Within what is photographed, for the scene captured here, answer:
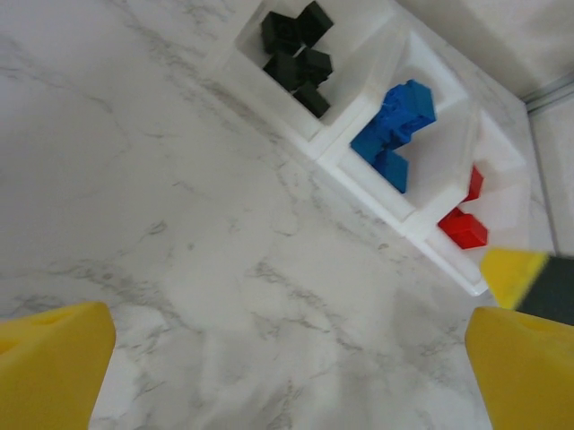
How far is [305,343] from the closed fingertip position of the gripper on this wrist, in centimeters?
20.3

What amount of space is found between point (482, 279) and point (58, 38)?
436 millimetres

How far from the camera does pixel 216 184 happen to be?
27.9 cm

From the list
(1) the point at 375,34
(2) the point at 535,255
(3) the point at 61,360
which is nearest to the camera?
(3) the point at 61,360

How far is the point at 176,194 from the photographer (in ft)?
0.848

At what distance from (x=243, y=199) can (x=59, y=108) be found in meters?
0.141

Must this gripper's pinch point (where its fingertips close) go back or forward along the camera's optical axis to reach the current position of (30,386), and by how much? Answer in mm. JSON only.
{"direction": "back", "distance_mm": 28}

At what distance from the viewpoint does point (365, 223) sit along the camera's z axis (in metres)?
0.358

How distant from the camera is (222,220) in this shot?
0.273 m

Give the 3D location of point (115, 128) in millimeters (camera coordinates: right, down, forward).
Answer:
(-121, -60, 247)

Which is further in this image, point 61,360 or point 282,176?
point 282,176

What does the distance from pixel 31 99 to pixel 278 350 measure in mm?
242

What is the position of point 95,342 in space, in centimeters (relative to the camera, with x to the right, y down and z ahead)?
(-4.8, 3.3, 8.8)

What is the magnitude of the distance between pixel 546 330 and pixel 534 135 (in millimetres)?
793

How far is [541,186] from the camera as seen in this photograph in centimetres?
64.8

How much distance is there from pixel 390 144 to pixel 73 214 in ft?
1.009

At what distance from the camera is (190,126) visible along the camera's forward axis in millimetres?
280

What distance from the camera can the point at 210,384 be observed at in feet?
0.773

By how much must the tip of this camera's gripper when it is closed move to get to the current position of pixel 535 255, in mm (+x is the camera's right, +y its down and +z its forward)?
(115, -10, 65)

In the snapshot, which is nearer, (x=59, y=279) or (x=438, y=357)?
(x=59, y=279)

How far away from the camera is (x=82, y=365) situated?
8.3cm

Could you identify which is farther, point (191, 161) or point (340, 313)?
point (340, 313)

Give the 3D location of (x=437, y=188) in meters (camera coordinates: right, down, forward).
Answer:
(0.144, -0.024, 0.334)

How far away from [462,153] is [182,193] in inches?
10.55

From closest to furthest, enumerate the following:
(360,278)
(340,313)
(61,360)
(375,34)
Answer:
1. (61,360)
2. (340,313)
3. (360,278)
4. (375,34)

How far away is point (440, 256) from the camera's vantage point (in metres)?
0.355

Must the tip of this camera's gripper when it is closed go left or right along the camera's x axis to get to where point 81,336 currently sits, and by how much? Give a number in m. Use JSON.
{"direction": "left", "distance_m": 0.050}
